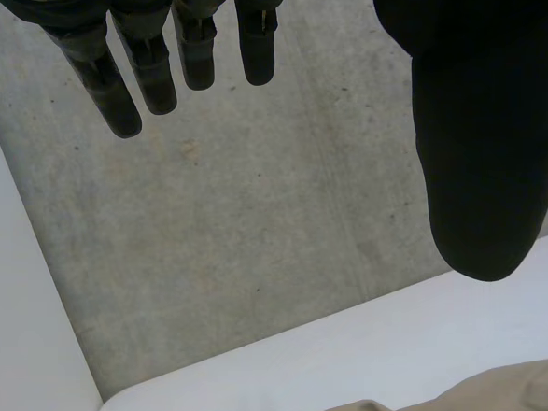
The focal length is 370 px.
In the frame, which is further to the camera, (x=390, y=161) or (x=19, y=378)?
(x=390, y=161)

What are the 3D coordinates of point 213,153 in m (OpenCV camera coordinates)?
(-0.116, -0.099, 0.702)

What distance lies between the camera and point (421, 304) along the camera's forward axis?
67.1 cm

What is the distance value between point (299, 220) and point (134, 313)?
0.369 meters

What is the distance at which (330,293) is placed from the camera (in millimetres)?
749

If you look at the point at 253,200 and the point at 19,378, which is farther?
the point at 253,200

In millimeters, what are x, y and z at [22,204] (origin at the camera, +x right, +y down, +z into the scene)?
(-463, -3, 663)

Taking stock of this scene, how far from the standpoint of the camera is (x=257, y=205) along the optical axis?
719mm

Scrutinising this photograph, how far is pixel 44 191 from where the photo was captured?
668mm

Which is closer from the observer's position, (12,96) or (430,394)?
(430,394)

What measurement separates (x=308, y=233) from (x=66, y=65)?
0.545m

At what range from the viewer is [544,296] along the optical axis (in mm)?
564

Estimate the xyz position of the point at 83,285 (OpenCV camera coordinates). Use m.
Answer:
(-0.365, 0.153, 0.688)

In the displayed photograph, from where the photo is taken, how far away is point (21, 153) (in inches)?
25.90

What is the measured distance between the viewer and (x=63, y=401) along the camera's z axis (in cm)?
58.0

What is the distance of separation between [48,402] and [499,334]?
2.208 ft

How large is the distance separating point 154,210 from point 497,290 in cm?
63.1

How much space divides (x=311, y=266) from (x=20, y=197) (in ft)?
1.858

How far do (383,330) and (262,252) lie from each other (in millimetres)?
262

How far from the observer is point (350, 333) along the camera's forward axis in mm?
647

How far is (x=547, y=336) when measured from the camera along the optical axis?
1.549ft
